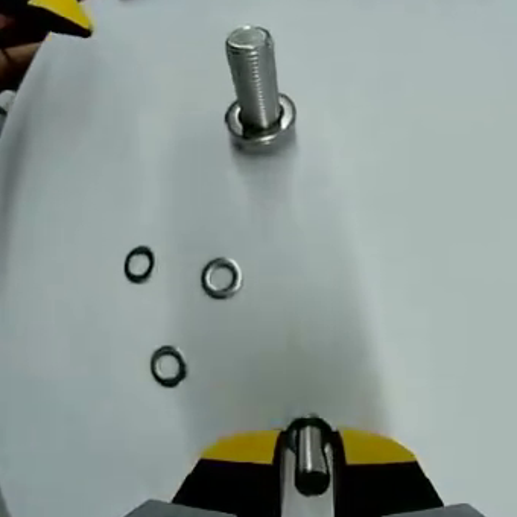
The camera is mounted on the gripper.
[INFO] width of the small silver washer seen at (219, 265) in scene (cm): 2
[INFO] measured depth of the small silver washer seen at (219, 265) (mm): 146
